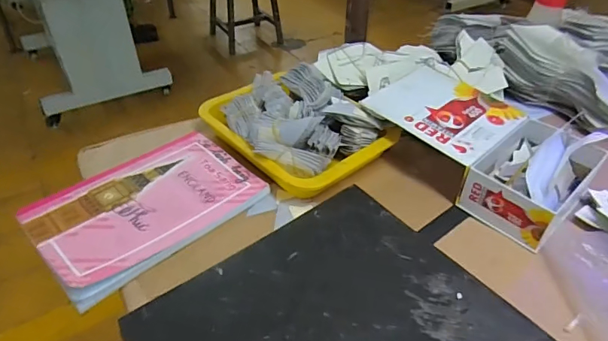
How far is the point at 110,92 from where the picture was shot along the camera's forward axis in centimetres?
182.8

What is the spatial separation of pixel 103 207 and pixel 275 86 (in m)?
0.290

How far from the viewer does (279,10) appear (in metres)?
2.332

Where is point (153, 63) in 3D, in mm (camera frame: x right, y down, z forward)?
(-733, -521, 2159)

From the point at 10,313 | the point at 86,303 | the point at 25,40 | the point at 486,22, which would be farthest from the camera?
the point at 25,40

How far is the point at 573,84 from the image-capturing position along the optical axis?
0.662 metres

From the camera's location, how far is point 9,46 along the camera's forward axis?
85.43 inches

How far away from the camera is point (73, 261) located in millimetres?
463

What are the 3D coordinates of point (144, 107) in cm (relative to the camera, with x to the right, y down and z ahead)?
(-68.7, -27.3, 190.8)

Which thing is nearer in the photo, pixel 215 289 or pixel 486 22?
pixel 215 289

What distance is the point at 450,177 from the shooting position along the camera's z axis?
579mm

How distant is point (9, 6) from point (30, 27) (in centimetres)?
13.0

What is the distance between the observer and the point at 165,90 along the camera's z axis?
1984 millimetres

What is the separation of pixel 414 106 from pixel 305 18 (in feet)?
6.275

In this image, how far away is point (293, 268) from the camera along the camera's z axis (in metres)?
0.459

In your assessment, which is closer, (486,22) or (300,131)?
(300,131)

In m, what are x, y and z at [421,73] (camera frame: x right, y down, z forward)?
(0.173, -0.143, 0.651)

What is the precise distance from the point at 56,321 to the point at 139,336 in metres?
0.913

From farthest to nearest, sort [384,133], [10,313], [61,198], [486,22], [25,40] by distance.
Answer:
[25,40] > [10,313] > [486,22] > [384,133] > [61,198]

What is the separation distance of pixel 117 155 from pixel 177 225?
7.86 inches

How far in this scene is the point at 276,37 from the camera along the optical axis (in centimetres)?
239.2

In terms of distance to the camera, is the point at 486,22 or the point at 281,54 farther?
the point at 281,54

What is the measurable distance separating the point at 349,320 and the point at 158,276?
0.687 ft
